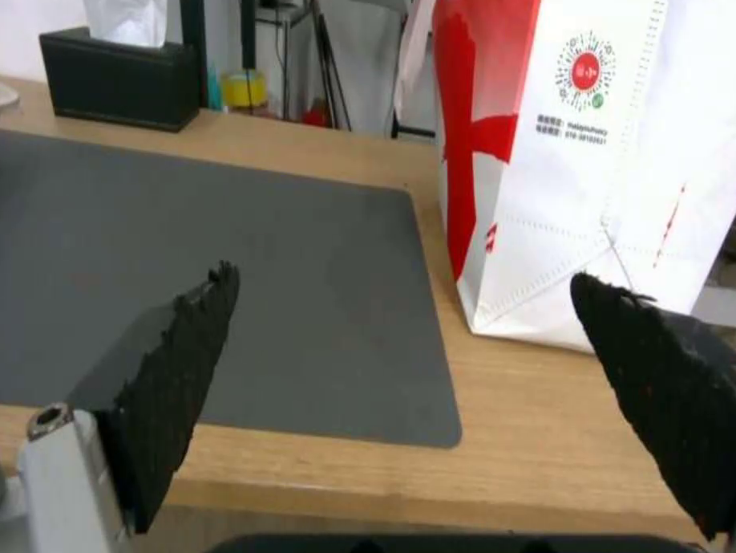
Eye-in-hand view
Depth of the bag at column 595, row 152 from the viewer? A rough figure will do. 328 millimeters
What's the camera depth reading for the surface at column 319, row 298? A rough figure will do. 412 millimeters
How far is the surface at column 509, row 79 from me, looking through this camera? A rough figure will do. 330 millimeters
